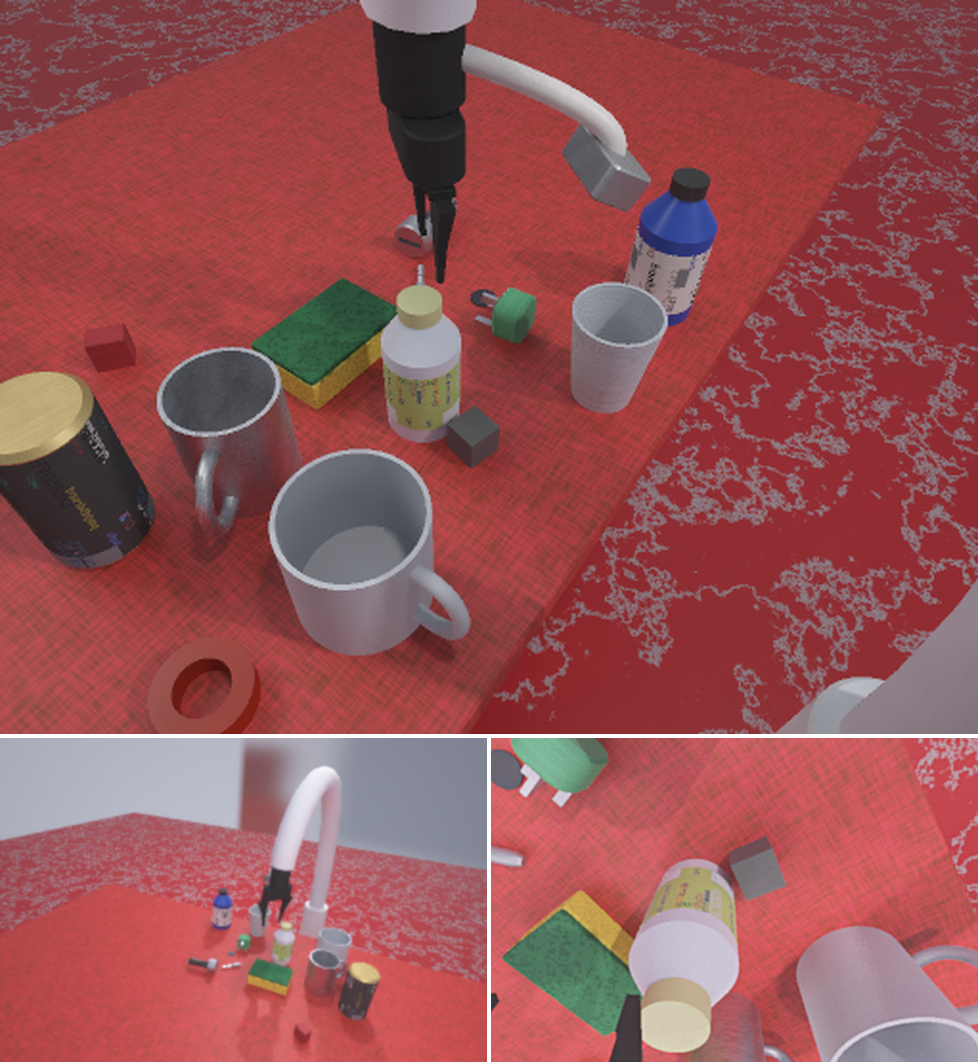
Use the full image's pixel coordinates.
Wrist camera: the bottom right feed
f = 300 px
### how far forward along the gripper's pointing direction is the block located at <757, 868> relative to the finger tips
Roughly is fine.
0.09 m

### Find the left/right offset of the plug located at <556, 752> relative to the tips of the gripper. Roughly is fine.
Left by 0.02 m

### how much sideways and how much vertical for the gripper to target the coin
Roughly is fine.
Left by 0.07 m, up by 0.06 m

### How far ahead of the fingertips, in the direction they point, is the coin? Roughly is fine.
0.12 m

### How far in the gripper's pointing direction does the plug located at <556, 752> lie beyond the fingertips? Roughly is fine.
0.08 m

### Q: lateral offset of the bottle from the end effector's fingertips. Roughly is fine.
Right by 0.04 m

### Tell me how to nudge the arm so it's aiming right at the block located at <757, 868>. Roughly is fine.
Right by 0.08 m, up by 0.01 m

